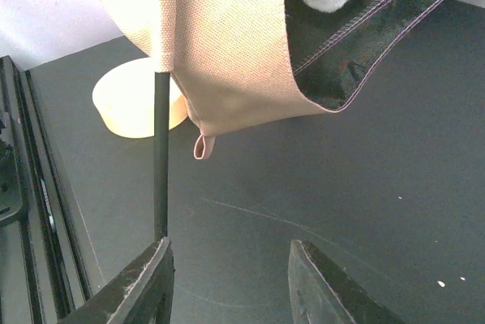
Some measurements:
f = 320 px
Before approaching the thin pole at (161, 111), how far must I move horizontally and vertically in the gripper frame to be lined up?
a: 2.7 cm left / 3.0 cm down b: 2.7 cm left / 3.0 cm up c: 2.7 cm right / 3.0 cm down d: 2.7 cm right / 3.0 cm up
b
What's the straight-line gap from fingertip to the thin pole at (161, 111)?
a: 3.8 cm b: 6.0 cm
b
